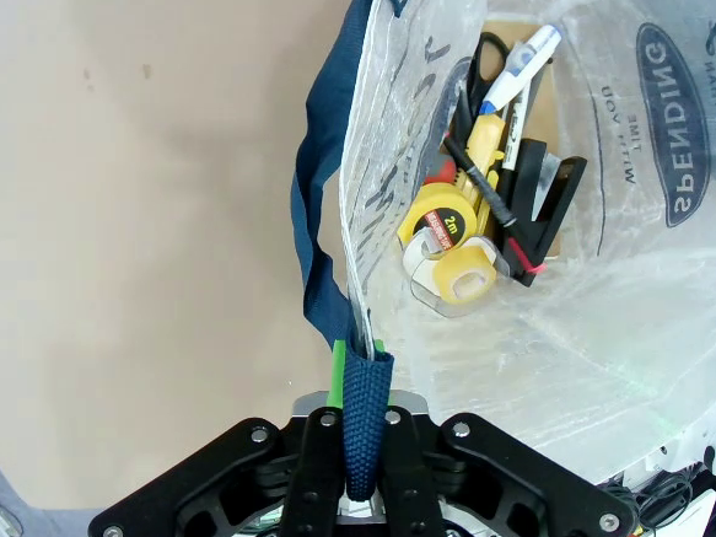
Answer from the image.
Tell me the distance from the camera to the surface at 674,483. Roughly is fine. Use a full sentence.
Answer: In this image, the depth of the surface at 674,483 is roughly 28 inches.
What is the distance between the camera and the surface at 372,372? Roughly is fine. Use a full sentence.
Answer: From the look of it, the surface at 372,372 is 5 inches from the camera.
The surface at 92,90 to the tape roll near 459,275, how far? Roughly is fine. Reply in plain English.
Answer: Straight-line distance, the surface at 92,90 to the tape roll near 459,275: 13 inches.
